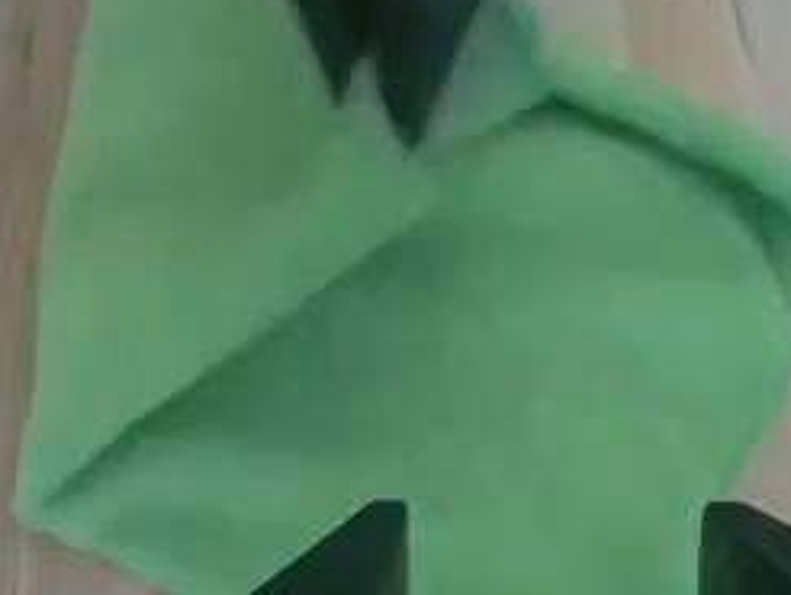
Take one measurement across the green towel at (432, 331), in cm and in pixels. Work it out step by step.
Physical size: about 18.5 cm
Edge pixels: (63, 159), (733, 472)
Size in pixels = sqrt((733 - 63)^2 + (472 - 159)^2) = 740 px
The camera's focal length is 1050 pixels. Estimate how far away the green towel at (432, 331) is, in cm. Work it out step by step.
Depth = focal length * physical size / size in pixels = 1050 * 18.5 / 740 = 26.2 cm
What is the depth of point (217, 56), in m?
0.25
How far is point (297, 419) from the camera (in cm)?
24.7
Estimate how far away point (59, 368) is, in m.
0.23
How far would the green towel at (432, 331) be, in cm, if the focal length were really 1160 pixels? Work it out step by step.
Depth = focal length * physical size / size in pixels = 1160 * 18.5 / 740 = 29.0 cm
